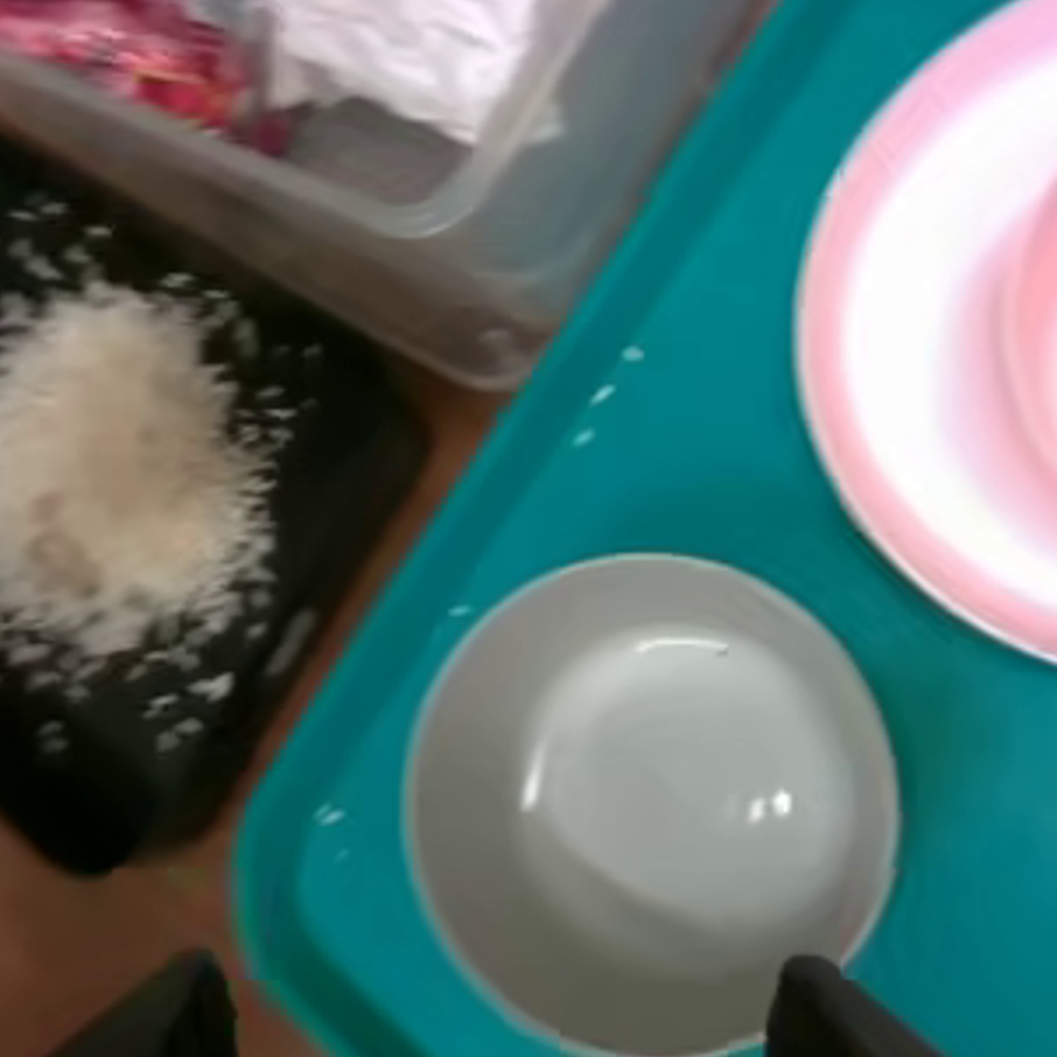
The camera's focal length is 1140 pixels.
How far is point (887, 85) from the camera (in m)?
0.32
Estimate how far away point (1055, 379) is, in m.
0.29
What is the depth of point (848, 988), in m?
0.09
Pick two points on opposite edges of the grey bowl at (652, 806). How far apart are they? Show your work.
True size: about 11.9 cm
Edge pixels: (474, 981), (823, 632)
Size in pixels = sqrt((823 - 474)^2 + (981 - 632)^2) = 494 px
